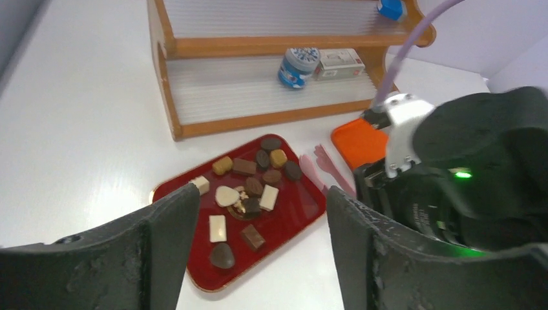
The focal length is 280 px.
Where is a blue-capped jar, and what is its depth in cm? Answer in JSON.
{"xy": [301, 58], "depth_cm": 50.6}
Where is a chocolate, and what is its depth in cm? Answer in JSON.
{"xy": [254, 239], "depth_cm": 39.5}
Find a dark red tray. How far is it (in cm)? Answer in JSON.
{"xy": [299, 208], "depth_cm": 45.2}
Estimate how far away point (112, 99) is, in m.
0.453
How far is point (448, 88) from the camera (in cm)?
75.2
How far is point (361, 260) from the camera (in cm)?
8.8
